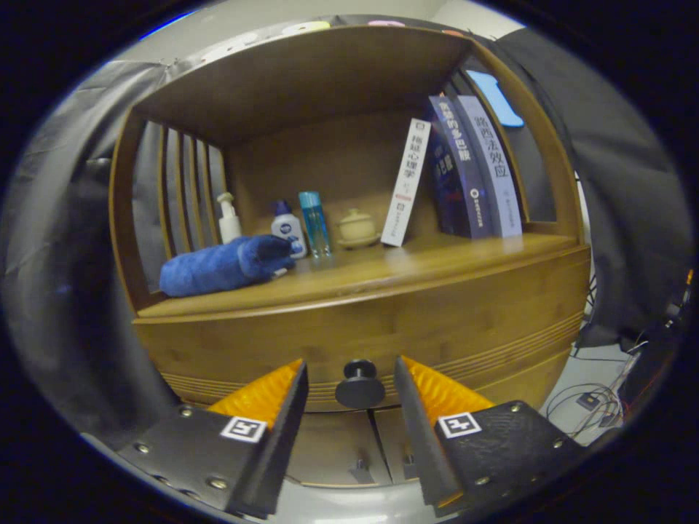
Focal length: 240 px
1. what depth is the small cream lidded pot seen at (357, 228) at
42.3 cm
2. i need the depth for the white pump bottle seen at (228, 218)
43.3 cm
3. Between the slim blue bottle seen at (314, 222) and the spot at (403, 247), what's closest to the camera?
The spot at (403, 247)
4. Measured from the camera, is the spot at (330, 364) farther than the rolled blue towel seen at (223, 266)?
No
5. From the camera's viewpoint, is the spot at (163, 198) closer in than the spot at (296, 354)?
No
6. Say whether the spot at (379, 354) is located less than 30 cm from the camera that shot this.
Yes
